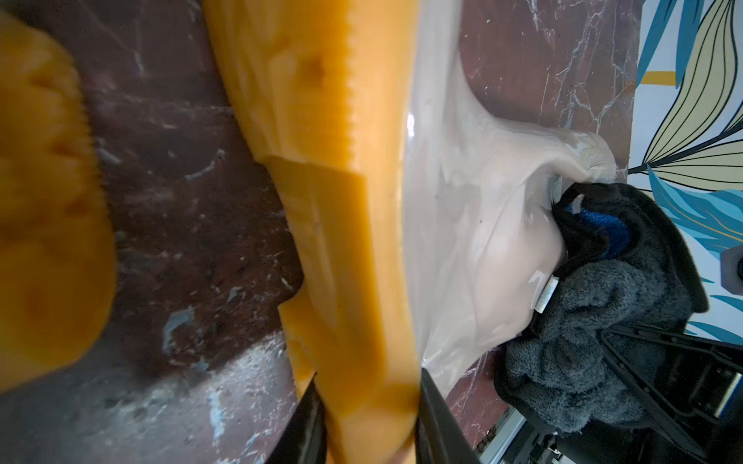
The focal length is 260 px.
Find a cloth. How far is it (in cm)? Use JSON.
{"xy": [628, 276], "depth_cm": 17.0}
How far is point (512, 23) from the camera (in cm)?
18.2
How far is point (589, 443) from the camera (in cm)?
26.9
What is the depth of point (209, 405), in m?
0.104
